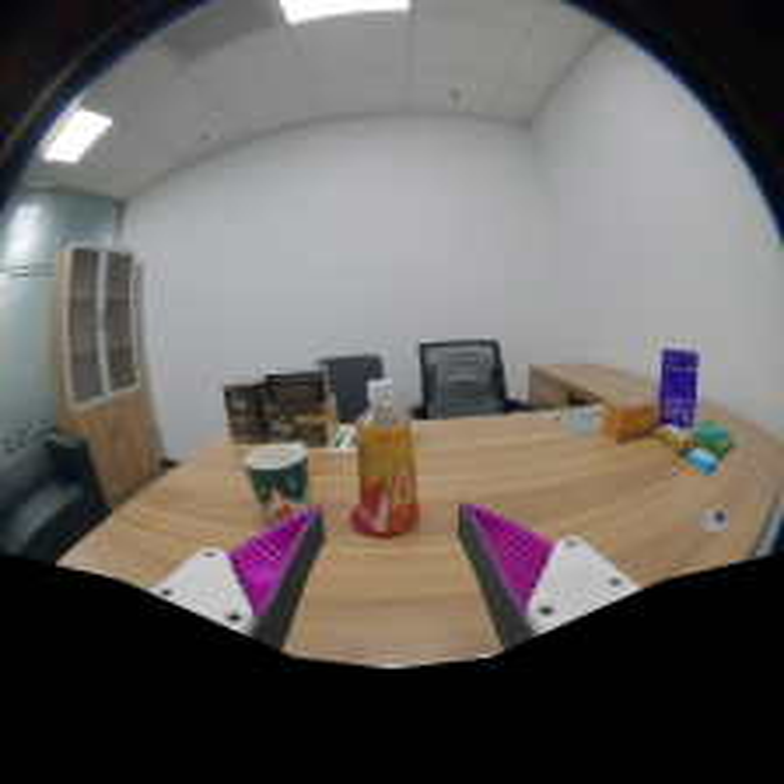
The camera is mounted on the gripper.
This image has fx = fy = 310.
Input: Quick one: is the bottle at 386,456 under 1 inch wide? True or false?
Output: False
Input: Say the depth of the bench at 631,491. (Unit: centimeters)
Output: Approx. 34.5 centimeters
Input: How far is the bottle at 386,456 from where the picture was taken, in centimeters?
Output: Approx. 33.4 centimeters
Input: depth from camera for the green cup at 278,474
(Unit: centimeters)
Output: Approx. 34.9 centimeters
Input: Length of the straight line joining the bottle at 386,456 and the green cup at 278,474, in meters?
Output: Approx. 0.139 meters
